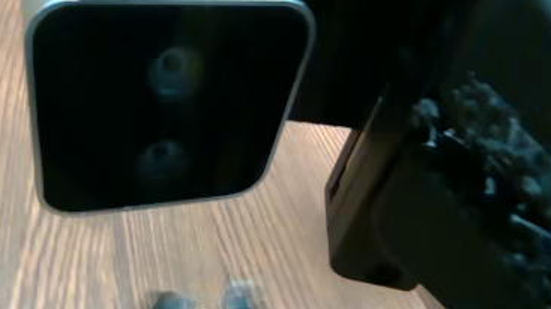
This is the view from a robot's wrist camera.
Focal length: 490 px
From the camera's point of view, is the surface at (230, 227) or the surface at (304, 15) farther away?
surface at (230, 227)
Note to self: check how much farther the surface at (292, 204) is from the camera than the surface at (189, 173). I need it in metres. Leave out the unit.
0.414
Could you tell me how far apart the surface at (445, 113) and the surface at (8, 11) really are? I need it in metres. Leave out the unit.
0.680
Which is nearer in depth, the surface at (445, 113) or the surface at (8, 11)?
surface at (445, 113)
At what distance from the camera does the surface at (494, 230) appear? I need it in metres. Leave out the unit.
0.065
